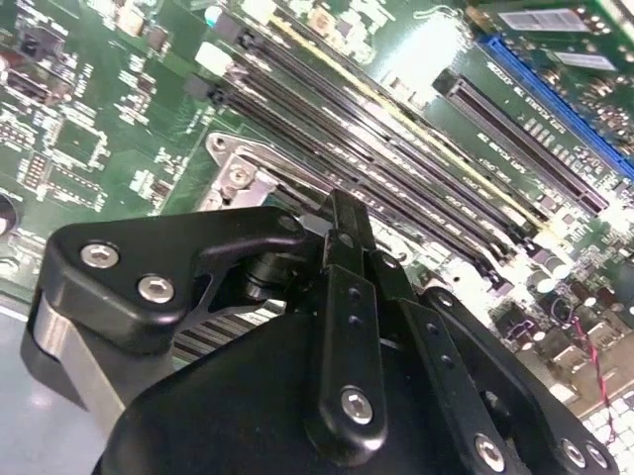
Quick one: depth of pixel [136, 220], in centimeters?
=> I'd estimate 8.4 centimeters.
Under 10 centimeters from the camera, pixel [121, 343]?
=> Yes.
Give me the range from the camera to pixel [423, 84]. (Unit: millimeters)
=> The depth is 148 millimeters.
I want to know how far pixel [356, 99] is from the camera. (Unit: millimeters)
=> I'd estimate 147 millimeters.
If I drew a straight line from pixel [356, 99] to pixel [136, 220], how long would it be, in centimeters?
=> Straight line: 9.6 centimeters.
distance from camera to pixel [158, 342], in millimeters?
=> Roughly 70 millimeters.
